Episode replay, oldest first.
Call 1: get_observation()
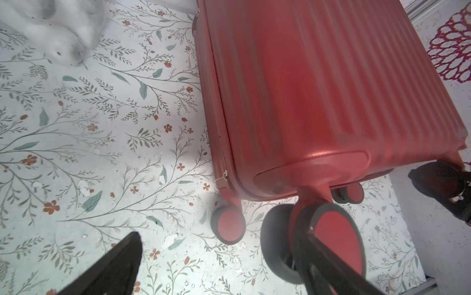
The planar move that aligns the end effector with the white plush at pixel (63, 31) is 25 cm to the left and 12 cm up.
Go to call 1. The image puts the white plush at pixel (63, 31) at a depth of 26 cm.
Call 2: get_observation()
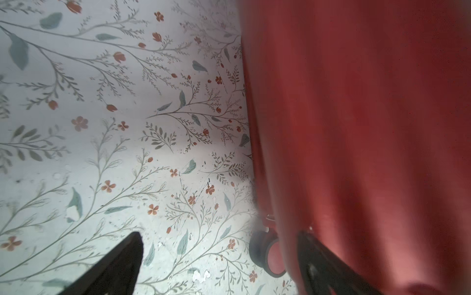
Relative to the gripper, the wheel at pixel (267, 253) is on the right.
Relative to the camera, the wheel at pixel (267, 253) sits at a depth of 29 cm.
